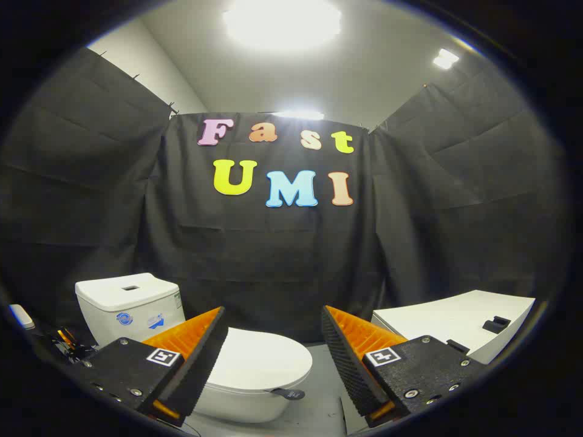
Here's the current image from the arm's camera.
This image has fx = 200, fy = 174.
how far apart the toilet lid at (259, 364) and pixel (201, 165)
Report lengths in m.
1.43 m
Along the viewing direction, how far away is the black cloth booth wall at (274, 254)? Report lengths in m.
1.26 m
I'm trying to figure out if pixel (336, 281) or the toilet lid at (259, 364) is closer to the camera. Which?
the toilet lid at (259, 364)
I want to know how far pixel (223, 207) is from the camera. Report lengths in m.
1.30 m
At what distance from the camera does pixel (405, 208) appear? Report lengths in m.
1.12 m
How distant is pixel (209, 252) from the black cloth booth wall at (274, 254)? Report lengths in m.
0.43 m
